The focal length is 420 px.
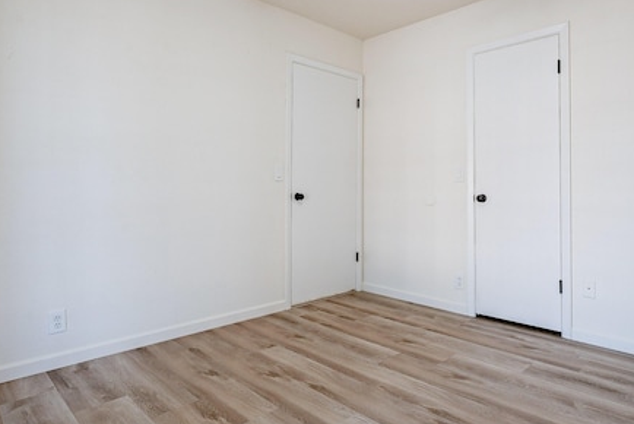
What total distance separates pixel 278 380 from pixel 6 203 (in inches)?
69.5

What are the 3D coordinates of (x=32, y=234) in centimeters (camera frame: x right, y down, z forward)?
(-160, 12, 244)

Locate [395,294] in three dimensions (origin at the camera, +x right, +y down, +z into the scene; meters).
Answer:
(0.75, 0.78, 4.06)

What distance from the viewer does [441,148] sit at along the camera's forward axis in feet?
11.9

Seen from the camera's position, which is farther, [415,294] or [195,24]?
[415,294]

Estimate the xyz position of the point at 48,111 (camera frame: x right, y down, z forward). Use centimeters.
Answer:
(-155, -59, 246)

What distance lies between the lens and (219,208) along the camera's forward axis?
3234 millimetres

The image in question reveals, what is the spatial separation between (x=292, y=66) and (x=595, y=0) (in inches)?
91.3

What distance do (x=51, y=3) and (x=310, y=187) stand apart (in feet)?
7.51

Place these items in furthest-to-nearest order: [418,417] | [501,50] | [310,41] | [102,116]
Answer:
1. [310,41]
2. [501,50]
3. [102,116]
4. [418,417]

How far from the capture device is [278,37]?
352cm

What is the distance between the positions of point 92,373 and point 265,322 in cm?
123

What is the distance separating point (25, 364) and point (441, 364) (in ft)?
7.76

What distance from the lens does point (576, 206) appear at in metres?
2.86

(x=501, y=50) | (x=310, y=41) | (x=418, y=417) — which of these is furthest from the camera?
(x=310, y=41)

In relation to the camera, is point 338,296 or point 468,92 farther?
point 338,296

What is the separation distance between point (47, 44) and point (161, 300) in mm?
1739

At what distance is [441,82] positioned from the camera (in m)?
3.59

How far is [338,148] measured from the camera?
4.06 metres

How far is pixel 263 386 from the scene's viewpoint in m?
2.32

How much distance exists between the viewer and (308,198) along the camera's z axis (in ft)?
12.6

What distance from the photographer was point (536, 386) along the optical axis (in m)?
2.27

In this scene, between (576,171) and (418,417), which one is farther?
(576,171)
